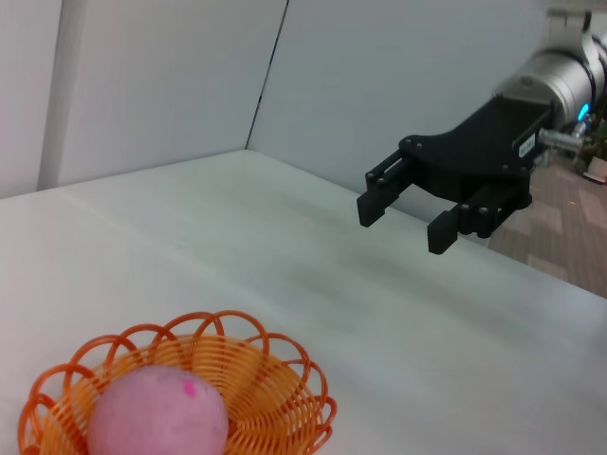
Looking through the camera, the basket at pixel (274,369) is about 36 centimetres away.
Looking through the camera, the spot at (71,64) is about 52 centimetres away.
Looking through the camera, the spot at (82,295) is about 41 centimetres away.
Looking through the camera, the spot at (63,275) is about 43 centimetres away.
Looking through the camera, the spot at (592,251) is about 303 centimetres away.
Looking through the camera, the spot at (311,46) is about 85 centimetres away.
